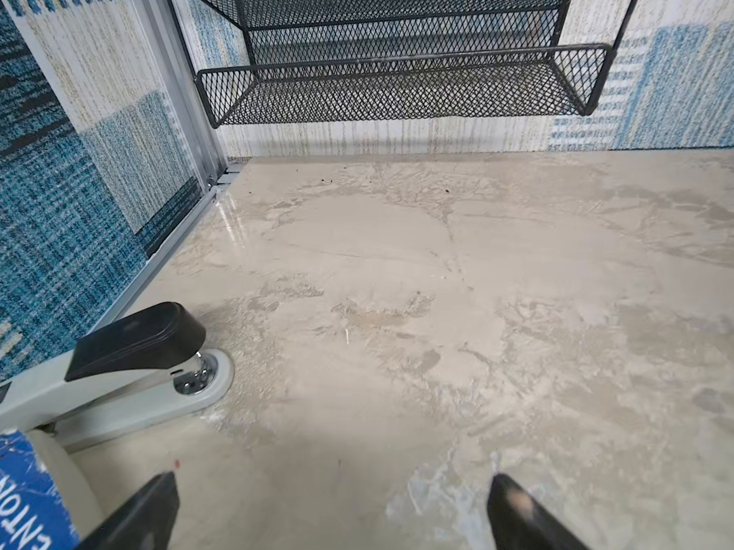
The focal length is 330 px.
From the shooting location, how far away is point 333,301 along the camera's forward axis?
9.92 inches

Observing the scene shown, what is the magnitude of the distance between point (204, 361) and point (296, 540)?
4.38 inches

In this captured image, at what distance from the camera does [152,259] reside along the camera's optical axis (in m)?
0.355

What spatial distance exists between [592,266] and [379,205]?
18.3cm

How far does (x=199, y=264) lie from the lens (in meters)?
0.289

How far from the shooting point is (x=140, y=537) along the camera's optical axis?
0.236 feet

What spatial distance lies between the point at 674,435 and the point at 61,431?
0.330 m

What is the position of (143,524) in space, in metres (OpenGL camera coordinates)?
(-0.052, -0.054, -0.073)

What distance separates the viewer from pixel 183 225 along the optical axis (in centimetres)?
38.2

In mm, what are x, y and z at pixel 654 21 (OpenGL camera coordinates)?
(269, 224, -337)

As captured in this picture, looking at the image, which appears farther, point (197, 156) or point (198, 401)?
point (197, 156)

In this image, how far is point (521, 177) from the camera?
361 mm

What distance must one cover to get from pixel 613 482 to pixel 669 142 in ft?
1.286

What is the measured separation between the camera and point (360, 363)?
0.214 m

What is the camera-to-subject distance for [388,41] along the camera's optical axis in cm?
35.4

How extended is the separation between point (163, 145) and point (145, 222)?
97 mm

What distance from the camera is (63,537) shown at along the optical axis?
0.124 m

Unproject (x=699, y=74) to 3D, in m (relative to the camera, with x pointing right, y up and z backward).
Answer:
(0.328, 0.187, -0.361)

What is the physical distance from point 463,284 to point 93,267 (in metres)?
0.347

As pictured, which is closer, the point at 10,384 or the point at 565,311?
the point at 10,384

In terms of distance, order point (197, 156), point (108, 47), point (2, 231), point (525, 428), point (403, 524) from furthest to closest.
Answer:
1. point (197, 156)
2. point (108, 47)
3. point (2, 231)
4. point (525, 428)
5. point (403, 524)

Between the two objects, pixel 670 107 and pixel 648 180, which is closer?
pixel 648 180

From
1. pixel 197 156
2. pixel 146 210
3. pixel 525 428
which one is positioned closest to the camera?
pixel 525 428
